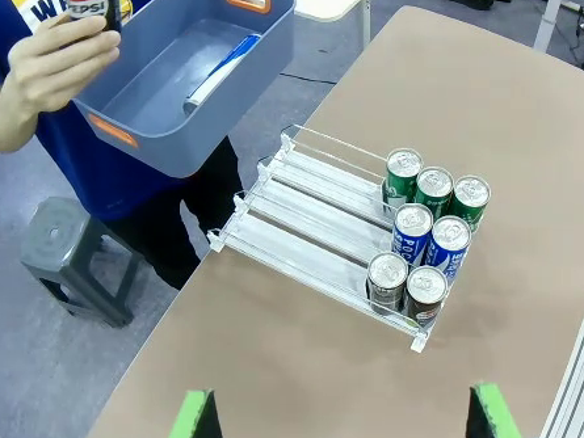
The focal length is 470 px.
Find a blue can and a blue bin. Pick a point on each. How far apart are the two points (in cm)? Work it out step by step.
Blue can: pixel (449, 244), depth ≈ 59.7 cm
Blue bin: pixel (180, 36), depth ≈ 62.3 cm
Difference across the image ≈ 48.8 cm
Depth difference = 62.3 - 59.7 = 2.6 cm
Distance = √(difference across the image² + depth difference²) = √(48.8² + 2.6²) = 48.9 cm
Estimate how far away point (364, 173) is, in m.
0.817
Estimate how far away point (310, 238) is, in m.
0.765
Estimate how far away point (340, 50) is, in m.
2.242
